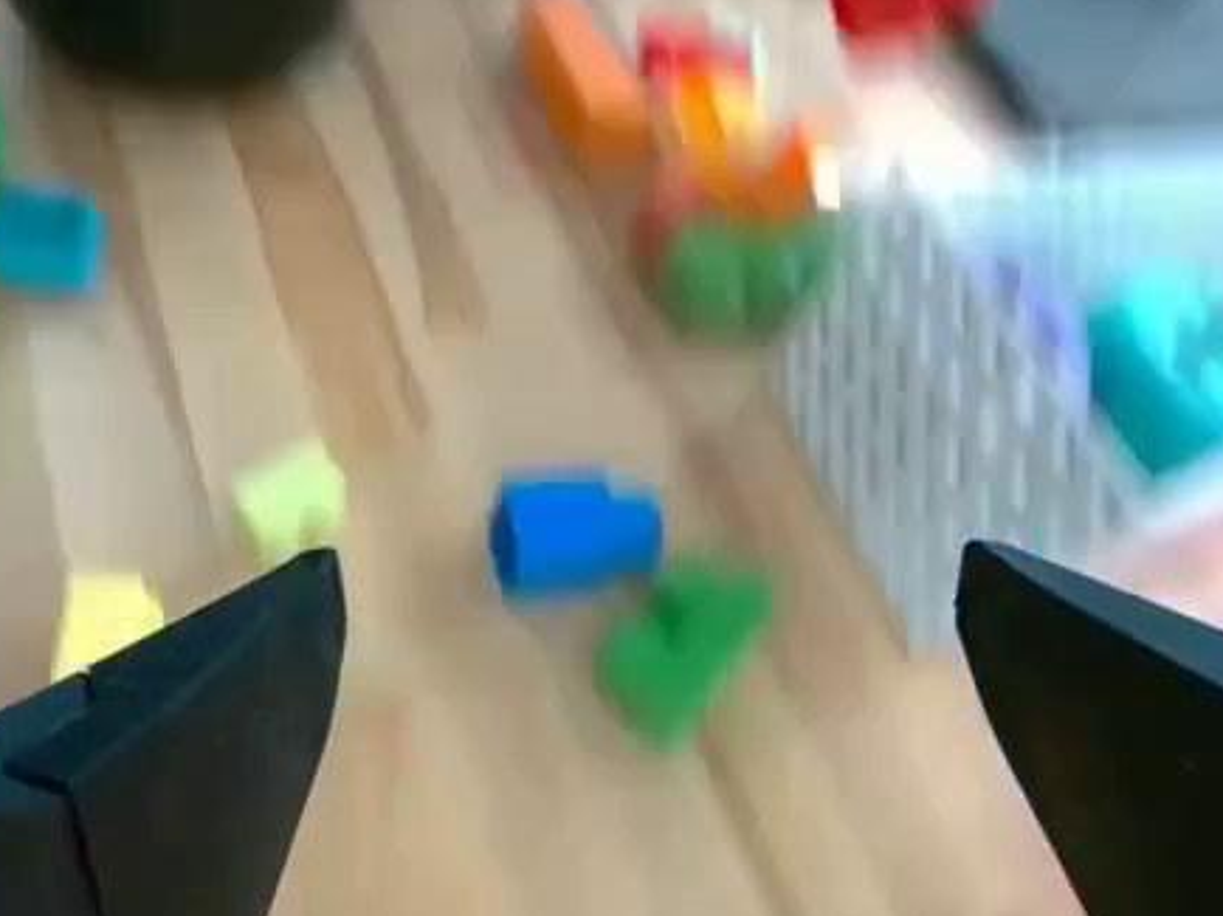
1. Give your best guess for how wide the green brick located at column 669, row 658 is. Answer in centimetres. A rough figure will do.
3
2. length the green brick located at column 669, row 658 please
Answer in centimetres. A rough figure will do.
7
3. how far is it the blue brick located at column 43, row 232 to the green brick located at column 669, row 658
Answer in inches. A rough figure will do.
11
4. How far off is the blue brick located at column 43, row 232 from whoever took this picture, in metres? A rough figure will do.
0.33
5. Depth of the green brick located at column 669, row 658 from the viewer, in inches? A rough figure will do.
12
